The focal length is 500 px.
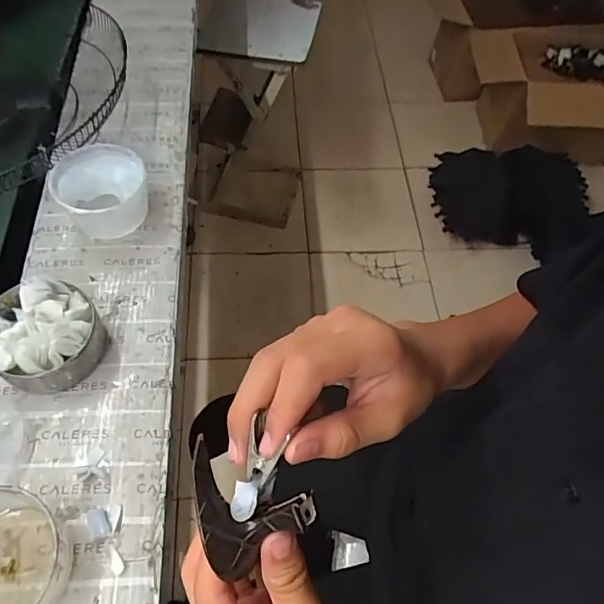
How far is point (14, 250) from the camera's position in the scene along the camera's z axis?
728 mm

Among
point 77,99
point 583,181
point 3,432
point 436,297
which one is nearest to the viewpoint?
point 3,432

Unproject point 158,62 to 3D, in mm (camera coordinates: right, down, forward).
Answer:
(-253, -415, 869)

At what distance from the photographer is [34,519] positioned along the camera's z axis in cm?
45.5

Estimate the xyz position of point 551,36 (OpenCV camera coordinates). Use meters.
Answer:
(1.001, -1.068, 2.118)

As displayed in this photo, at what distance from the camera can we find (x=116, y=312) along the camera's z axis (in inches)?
23.24

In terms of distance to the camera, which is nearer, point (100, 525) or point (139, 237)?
point (100, 525)

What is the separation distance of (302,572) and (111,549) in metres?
0.296

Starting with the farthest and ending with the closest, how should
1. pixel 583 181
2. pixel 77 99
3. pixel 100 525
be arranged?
1. pixel 583 181
2. pixel 77 99
3. pixel 100 525

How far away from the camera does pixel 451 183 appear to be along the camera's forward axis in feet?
6.120

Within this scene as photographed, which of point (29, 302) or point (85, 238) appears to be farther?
point (85, 238)

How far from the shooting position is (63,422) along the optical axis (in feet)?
1.681

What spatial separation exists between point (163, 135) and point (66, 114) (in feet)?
0.541

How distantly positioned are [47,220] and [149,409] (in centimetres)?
32.1

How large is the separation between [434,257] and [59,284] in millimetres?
1436

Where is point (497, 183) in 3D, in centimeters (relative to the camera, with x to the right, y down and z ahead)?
(71.0, -43.1, 189.0)

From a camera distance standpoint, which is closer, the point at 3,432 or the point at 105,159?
the point at 3,432

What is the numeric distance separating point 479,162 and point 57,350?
1.788 metres

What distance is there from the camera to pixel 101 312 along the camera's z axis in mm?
591

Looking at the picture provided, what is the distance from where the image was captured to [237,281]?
164.7 centimetres

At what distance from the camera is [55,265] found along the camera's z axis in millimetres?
619

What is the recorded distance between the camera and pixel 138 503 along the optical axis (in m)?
0.475

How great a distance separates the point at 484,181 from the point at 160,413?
1682mm
